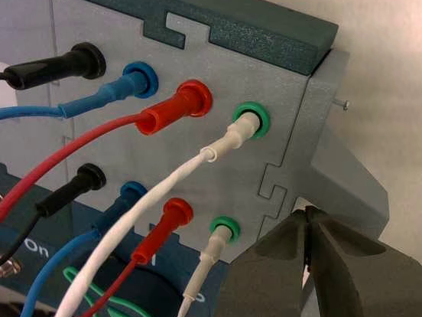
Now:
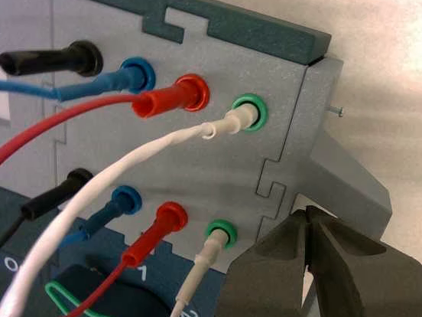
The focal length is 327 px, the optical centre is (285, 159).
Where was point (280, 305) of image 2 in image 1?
on the gripper
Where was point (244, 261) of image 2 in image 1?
on the gripper
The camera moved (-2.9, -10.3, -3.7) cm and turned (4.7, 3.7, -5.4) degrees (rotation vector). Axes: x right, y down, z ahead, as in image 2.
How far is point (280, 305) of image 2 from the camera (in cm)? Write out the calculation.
Same point in image 1: it moves with the camera, so can't triangulate
Depth by eye ≈ 7.0 cm
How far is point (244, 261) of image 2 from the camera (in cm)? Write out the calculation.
Same point in image 1: it moves with the camera, so can't triangulate
Depth by eye ≈ 8.4 cm
